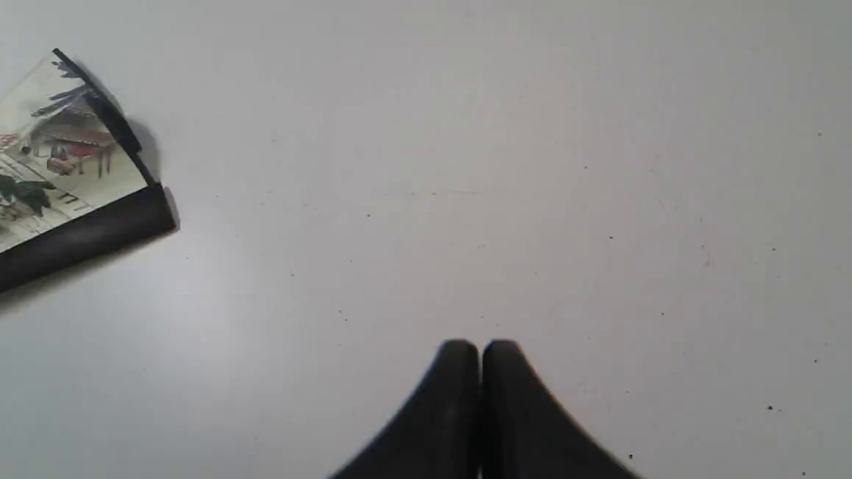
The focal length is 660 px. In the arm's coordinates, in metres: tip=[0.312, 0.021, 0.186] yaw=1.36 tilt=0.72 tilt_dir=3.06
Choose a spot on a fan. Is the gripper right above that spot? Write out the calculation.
Fan: pixel (65, 185)
Where the gripper would land: (519, 453)
Gap right in the picture ≈ -0.259 m
Gap up in the picture ≈ 0.145 m
Picture right, in the arm's axes = (cos(yaw), sin(yaw)) = (cos(1.36), sin(1.36)) = (0.209, 0.978)
Picture up, in the arm's axes = (-sin(yaw), cos(yaw)) = (-0.978, 0.209)
Move = gap right × picture right + gap up × picture up = -0.259 × (0.209, 0.978) + 0.145 × (-0.978, 0.209) = (-0.196, -0.223) m
Target = tip + move = (0.312, 0.021) + (-0.196, -0.223) = (0.116, -0.202) m
Length of the move = √((-0.196)² + (-0.223)²) = 0.297 m
Lined up (within 0.02 m)? 0.297 ≥ 0.02, so no
